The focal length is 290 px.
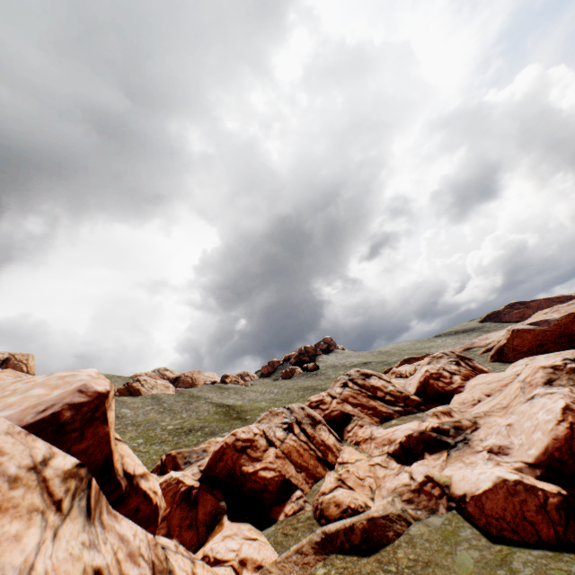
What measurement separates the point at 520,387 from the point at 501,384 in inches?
482

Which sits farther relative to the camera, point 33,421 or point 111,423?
point 111,423

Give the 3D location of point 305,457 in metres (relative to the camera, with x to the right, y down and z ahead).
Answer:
(1.83, 16.94, 28.61)

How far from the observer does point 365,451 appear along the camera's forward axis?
31547 millimetres

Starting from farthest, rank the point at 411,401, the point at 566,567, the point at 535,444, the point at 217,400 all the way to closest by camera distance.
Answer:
1. the point at 217,400
2. the point at 411,401
3. the point at 535,444
4. the point at 566,567

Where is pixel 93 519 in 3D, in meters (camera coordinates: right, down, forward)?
(-5.19, 6.23, 7.71)

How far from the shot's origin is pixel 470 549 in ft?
52.1

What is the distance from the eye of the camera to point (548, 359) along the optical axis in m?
26.7

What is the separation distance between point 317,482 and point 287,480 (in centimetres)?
351

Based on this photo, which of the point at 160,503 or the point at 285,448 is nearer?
the point at 160,503

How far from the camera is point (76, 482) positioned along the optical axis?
7.29 metres

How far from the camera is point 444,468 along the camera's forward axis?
23078 mm

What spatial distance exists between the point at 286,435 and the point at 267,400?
119ft

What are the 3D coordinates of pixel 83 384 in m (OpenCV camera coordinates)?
(-8.10, 3.83, 11.39)

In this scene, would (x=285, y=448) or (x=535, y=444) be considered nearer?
(x=535, y=444)

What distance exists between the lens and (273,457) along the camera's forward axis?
27078 millimetres

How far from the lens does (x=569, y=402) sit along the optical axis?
19062mm

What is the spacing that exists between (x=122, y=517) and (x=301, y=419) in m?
27.7

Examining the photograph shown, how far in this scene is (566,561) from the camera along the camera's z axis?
13797 mm

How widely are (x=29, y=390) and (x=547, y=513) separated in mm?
25887

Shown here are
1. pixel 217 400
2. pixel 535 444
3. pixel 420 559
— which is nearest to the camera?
pixel 420 559

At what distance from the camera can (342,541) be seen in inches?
733

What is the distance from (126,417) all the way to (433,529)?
200 feet
